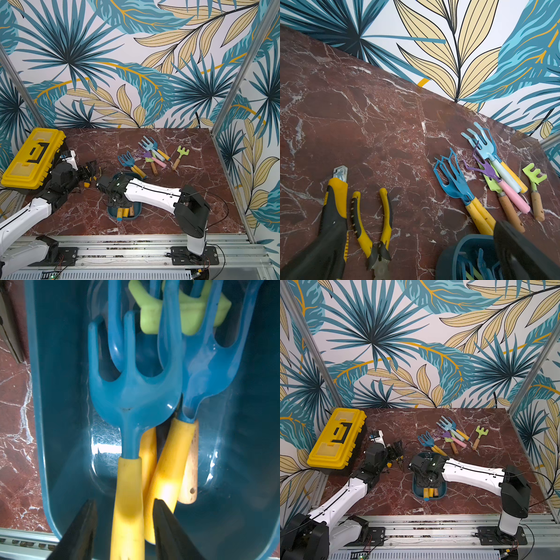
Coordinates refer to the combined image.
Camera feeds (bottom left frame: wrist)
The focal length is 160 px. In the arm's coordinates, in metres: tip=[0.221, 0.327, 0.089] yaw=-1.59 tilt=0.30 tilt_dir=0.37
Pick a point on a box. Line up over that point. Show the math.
Box: at (58, 425)
Where the gripper would land: (132, 452)
Offset right in the image ≈ -0.055 m
Offset up in the image ≈ 0.039 m
Image right, in the arm's axes = (cos(yaw), sin(yaw)) = (cos(-1.59), sin(-1.59)) = (-0.019, -1.000)
Image up, in the arm's axes = (-sin(yaw), cos(yaw)) = (1.000, -0.019)
Move = offset right · image right + offset up · image up = -0.055 · (-0.019, -1.000) + 0.039 · (1.000, -0.019) = (0.040, 0.054) m
Target = tip + move = (0.221, 0.327) + (0.040, 0.054) = (0.261, 0.381) m
Length of the move = √(0.040² + 0.054²) = 0.067 m
Already lined up (within 0.02 m)? 0.067 ≥ 0.02, so no
